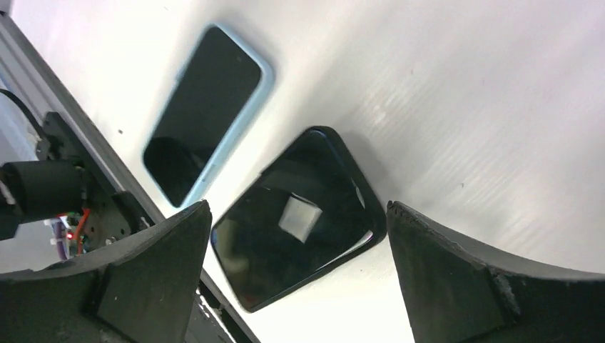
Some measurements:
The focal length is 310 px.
fingertips to the black phone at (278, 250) under 13cm?
A) No B) Yes
Answer: B)
